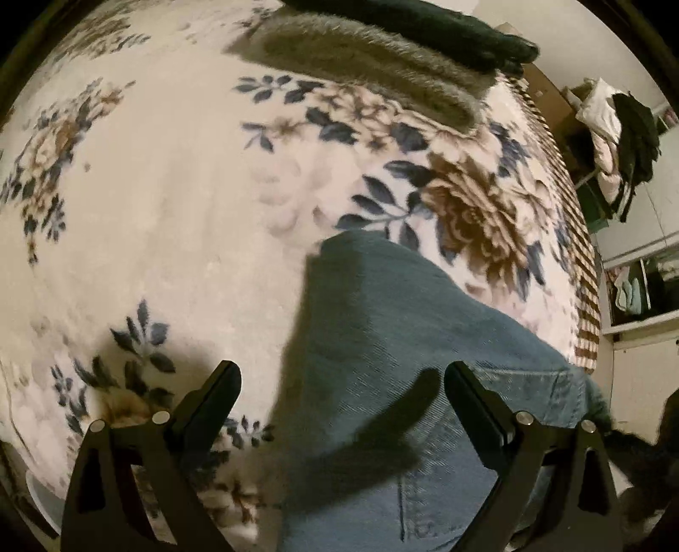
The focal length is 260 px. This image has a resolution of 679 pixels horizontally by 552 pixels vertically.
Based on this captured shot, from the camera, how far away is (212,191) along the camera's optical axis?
156mm

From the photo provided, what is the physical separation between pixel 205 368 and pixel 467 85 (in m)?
0.39

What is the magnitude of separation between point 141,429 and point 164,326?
103mm

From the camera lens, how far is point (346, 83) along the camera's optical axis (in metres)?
0.21

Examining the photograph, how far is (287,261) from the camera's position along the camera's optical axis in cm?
16.5

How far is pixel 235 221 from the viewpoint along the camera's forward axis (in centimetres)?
15.8

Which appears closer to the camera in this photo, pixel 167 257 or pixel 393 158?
pixel 167 257

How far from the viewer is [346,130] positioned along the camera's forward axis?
0.649ft

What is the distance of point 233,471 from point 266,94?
1.045ft

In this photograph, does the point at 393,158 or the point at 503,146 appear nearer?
the point at 393,158

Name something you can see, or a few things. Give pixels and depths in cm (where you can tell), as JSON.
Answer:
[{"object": "floral blanket", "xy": [169, 191], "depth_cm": 14.7}, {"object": "grey fuzzy folded garment", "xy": [364, 63], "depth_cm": 20.0}, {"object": "rack", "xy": [615, 140]}]

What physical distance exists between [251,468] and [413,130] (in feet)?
1.11

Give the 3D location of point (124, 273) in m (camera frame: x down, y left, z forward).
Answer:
(-0.010, 0.149, 0.133)

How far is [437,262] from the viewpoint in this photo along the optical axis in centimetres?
19.7

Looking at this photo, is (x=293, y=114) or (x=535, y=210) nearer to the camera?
(x=293, y=114)

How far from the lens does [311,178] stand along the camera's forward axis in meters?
0.18

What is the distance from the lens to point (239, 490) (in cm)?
14.3

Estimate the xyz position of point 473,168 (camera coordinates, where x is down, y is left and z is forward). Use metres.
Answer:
(-0.133, -0.149, 0.243)
